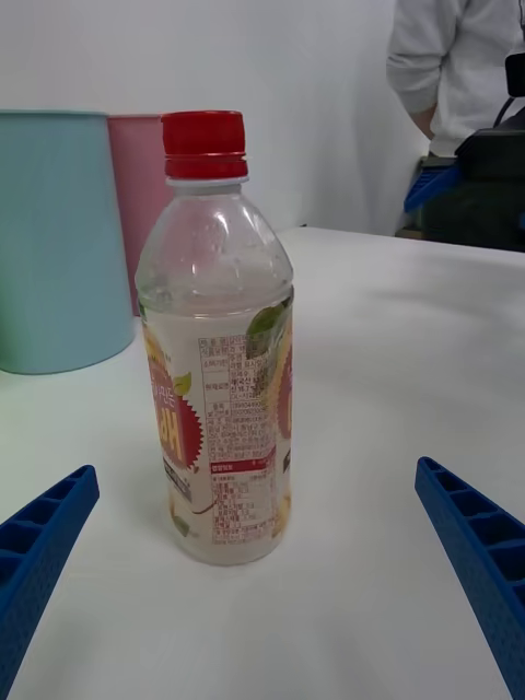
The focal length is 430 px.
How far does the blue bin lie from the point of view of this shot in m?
0.366 meters

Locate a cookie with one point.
Cookie not visible

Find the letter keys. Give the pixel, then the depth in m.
Not in the image

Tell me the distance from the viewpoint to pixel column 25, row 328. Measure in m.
0.388 meters

